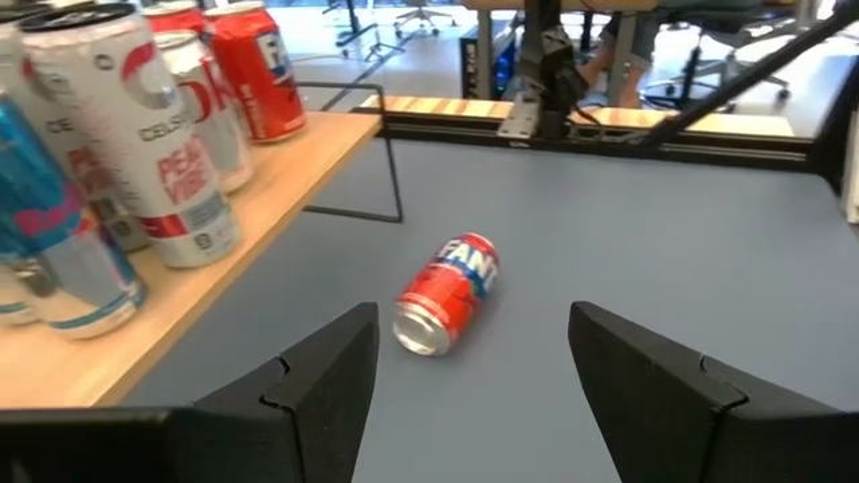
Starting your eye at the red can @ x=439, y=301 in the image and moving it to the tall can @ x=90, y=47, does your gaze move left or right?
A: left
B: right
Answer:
A: left
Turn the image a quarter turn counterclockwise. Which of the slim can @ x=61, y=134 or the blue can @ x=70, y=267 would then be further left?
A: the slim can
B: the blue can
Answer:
A: the slim can
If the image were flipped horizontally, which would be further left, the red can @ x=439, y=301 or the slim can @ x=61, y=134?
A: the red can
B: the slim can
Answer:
A: the red can
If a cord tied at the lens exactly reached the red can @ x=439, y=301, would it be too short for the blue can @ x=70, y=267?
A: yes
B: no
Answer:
B: no
